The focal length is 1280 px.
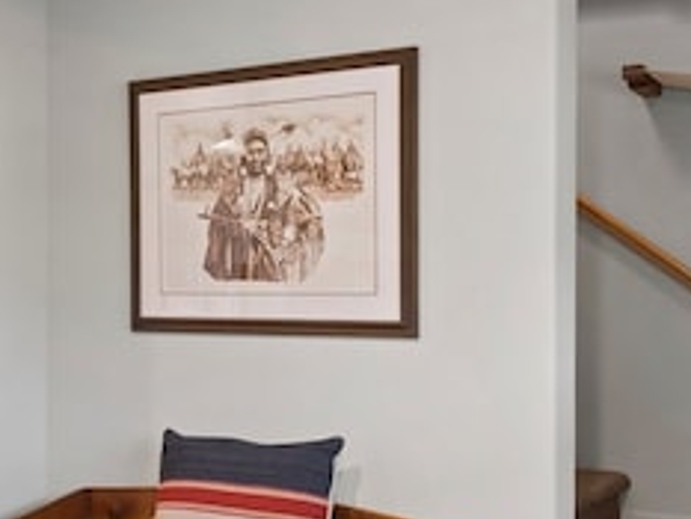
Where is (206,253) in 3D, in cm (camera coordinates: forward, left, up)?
(399, 44, 2)

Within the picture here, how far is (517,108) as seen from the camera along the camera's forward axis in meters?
3.56

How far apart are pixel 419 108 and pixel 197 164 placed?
0.74 meters

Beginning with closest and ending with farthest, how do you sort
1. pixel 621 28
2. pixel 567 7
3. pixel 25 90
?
pixel 567 7
pixel 25 90
pixel 621 28

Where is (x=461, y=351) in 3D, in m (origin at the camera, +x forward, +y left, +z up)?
(3.63, -0.31, -0.25)

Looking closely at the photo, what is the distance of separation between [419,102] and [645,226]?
1549 millimetres

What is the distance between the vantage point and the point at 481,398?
3604 millimetres

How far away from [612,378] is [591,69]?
1.16 meters

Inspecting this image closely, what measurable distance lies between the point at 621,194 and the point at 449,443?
1698mm

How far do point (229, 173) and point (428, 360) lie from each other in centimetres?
85

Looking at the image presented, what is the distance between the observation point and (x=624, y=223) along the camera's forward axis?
195 inches

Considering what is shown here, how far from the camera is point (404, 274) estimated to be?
12.1 feet

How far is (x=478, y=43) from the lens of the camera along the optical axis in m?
3.61

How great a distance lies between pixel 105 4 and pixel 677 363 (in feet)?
7.94

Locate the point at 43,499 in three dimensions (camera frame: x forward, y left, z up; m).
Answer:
(4.27, 1.03, -0.82)

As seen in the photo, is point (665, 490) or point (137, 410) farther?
point (665, 490)

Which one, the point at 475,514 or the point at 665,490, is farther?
the point at 665,490

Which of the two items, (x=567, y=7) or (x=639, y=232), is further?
(x=639, y=232)

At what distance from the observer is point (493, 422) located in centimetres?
359

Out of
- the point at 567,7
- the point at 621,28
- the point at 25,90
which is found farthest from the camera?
the point at 621,28

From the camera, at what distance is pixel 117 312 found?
4.17m

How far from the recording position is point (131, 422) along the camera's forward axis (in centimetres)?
413

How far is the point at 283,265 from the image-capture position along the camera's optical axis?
3.88 m
